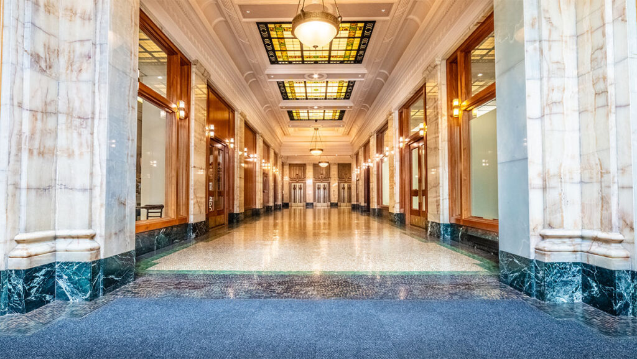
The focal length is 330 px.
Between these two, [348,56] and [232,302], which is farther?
[348,56]

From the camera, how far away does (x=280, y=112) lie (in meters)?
14.0

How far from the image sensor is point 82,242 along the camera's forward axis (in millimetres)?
2664

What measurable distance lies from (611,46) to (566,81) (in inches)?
13.9

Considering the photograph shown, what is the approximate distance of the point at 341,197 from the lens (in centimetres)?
2380

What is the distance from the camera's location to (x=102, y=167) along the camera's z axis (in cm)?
274

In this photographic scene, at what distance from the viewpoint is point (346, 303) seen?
2.47 metres

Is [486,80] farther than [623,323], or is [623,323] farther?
[486,80]

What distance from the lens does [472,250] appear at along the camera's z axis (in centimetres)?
477

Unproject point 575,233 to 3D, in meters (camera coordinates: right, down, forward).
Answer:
(2.05, 0.43, 2.62)

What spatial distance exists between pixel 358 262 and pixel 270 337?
2.19 m

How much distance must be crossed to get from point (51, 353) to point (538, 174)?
11.5 ft

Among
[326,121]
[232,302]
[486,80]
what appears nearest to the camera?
[232,302]

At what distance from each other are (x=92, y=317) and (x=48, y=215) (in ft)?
3.27

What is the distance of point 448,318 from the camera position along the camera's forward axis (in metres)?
2.19

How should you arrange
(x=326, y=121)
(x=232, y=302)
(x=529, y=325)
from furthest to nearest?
(x=326, y=121), (x=232, y=302), (x=529, y=325)

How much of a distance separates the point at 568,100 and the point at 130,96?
3851mm

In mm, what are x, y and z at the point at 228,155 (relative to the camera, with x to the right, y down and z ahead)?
(-2568, -675, 9391)

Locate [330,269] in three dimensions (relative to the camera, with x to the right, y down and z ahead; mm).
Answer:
(126, 979, 3592)

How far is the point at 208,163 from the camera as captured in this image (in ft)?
24.3

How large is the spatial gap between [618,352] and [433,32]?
612cm

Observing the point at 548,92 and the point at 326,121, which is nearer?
the point at 548,92

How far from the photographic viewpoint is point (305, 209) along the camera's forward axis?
1986 cm
